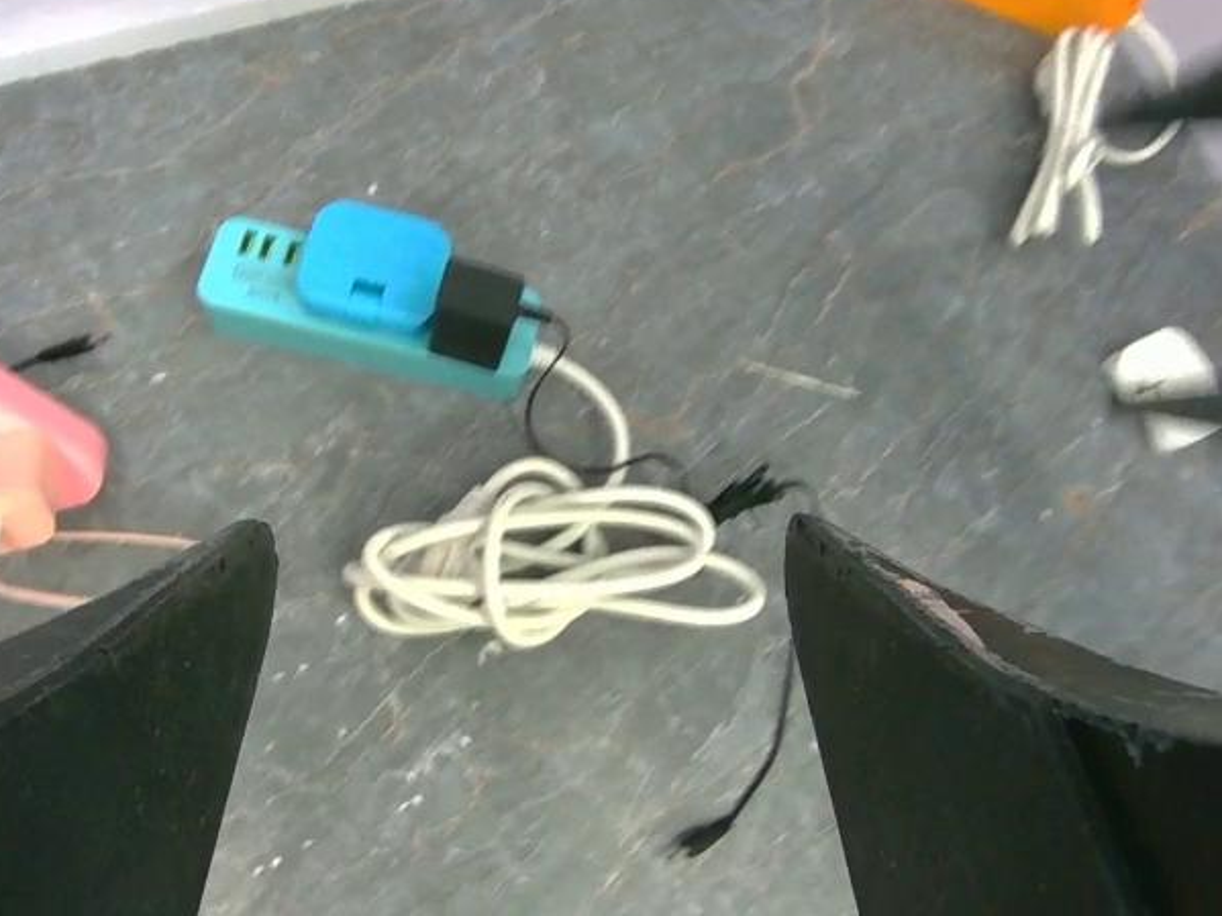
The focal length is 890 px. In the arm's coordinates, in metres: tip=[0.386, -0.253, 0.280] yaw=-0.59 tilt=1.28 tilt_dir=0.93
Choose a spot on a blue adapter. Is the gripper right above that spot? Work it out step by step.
Blue adapter: at (323, 292)
Where the gripper would land: (436, 700)
Error right in the image: about -0.060 m
Error up in the image: about 0.170 m
Image right, in the arm's axes = (cos(yaw), sin(yaw)) = (cos(-0.59), sin(-0.59)) = (0.831, -0.556)
Image up, in the arm's axes = (-sin(yaw), cos(yaw)) = (0.556, 0.831)
Move = error right * image right + error up * image up = -0.060 * (0.831, -0.556) + 0.170 * (0.556, 0.831) = (0.045, 0.175) m
Goal = tip + move = (0.386, -0.253) + (0.045, 0.175) = (0.431, -0.078) m
Distance to move = sqrt(0.045^2 + 0.175^2) = 0.181 m
Lined up (within 0.02 m)? 0.181 >= 0.02, so no
